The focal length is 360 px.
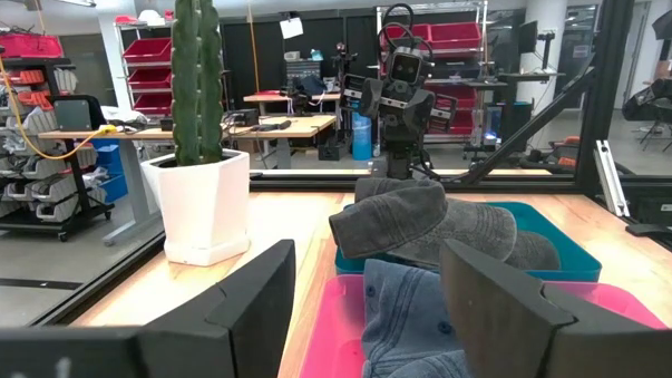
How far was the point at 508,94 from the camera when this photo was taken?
3478mm

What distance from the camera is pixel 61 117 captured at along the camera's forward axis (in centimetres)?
226.3

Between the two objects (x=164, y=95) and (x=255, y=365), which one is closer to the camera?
(x=255, y=365)

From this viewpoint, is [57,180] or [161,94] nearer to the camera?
[57,180]

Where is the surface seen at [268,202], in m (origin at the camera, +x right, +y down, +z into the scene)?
(-0.141, 0.028, 0.753)

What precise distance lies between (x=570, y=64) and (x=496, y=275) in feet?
14.601

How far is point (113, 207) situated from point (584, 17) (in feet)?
15.469

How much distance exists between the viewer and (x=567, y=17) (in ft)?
11.777

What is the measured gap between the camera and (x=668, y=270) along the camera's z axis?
0.456m

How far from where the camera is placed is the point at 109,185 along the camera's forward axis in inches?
117.14

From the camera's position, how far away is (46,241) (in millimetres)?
2435

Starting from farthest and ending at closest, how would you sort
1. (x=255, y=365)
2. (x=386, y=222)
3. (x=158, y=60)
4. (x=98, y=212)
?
(x=158, y=60) > (x=98, y=212) > (x=386, y=222) > (x=255, y=365)

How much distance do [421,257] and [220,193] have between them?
27.9 centimetres

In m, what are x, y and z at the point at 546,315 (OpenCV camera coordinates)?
(0.036, 0.022, 0.061)

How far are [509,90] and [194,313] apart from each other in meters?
3.942

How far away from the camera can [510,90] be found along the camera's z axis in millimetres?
3478

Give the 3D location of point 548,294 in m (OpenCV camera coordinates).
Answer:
(0.041, 0.021, 0.069)

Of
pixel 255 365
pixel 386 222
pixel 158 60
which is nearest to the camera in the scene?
pixel 255 365

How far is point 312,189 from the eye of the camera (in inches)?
32.16

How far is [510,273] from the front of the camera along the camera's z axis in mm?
79

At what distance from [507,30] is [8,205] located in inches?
179.82

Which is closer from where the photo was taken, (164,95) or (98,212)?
(98,212)

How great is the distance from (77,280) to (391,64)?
2.147 m
